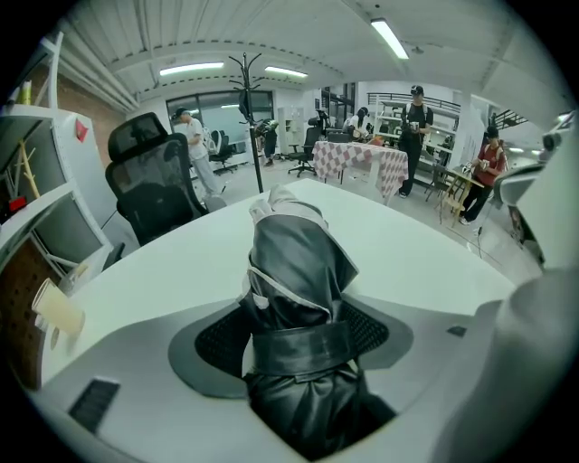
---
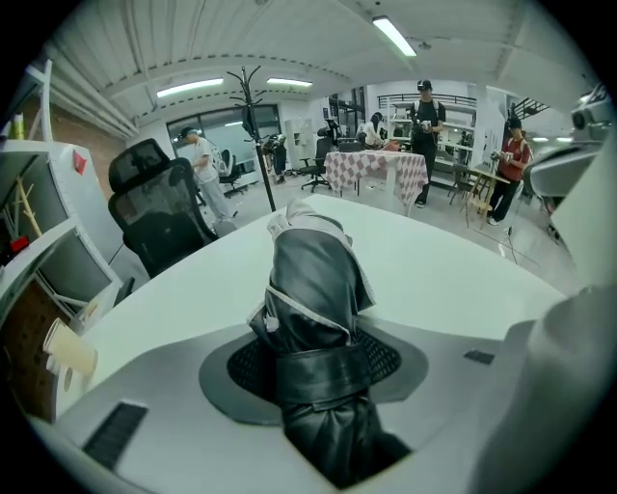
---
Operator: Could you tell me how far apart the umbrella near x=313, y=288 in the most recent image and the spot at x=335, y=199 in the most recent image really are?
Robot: Straight line: 28.7 cm.
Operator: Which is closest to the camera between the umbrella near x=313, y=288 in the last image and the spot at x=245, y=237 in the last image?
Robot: The umbrella near x=313, y=288 in the last image is in front.
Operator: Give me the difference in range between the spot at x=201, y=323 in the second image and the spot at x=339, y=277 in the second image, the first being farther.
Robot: My estimate is 2.5 cm.
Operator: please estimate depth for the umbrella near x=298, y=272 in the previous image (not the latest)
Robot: That's 8.8 cm.
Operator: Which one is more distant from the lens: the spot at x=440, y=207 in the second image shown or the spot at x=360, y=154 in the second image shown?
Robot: The more distant is the spot at x=440, y=207 in the second image shown.
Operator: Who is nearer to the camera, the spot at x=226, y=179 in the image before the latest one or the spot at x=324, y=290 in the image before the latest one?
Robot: That would be the spot at x=324, y=290 in the image before the latest one.
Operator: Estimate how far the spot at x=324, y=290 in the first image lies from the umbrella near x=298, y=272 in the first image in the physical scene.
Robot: I'd say 2.2 cm.
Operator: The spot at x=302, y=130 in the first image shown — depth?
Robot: Roughly 446.4 cm from the viewpoint.
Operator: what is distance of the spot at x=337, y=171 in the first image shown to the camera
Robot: Maybe 129.4 cm.
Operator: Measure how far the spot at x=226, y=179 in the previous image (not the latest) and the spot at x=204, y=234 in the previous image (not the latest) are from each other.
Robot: About 344.5 cm.
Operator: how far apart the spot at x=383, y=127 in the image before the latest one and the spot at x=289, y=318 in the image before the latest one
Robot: Around 438.5 cm.
